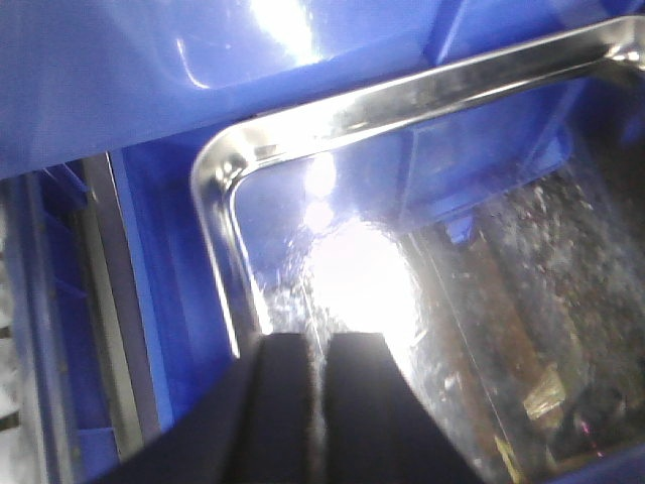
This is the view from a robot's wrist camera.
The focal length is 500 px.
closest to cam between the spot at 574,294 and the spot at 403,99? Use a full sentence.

For the spot at 574,294 versus the spot at 403,99, closer to the camera is the spot at 574,294.

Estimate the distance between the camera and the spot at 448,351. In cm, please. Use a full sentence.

The spot at 448,351 appears at a camera distance of 23.3 centimeters.

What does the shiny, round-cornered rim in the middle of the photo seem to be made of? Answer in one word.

Metal

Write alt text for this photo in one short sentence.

A gripper points towards a shiny, round-cornered frame around a glossy surface with a bright glare, set among blue surfaces.

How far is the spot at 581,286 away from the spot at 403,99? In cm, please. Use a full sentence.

The spot at 581,286 and the spot at 403,99 are 12.8 centimeters apart.

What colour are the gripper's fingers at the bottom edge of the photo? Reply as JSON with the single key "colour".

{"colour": "black"}

